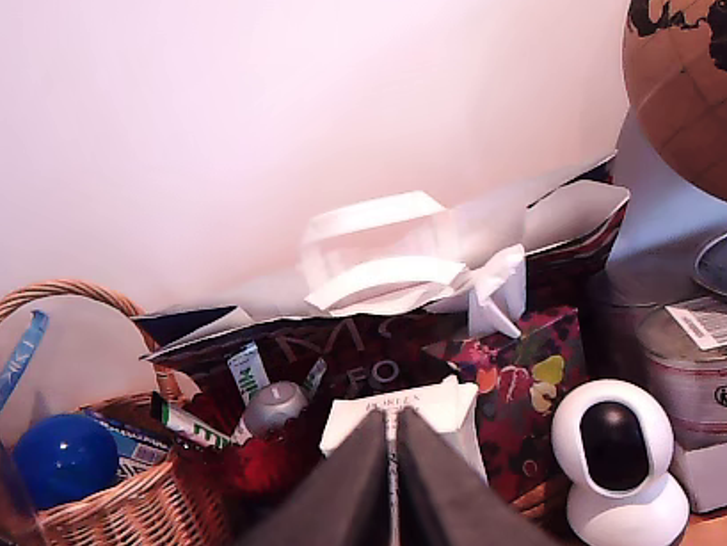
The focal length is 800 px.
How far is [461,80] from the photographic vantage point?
663mm

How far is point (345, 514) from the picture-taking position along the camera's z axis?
9.6 centimetres

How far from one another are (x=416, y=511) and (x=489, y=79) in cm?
60.1

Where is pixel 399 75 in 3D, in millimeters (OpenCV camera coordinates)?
(29, -163, 659)

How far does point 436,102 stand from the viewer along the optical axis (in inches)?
26.34

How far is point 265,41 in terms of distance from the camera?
64.5cm

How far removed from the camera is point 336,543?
0.293ft

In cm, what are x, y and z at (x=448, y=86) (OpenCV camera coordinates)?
(7.1, -15.6, 66.4)

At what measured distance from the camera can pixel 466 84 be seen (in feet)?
2.179

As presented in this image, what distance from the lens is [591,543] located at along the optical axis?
534 mm

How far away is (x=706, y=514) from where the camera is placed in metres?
0.547

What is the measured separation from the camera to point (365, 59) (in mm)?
653

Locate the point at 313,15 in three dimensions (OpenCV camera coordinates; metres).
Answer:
(-0.040, -0.207, 0.638)
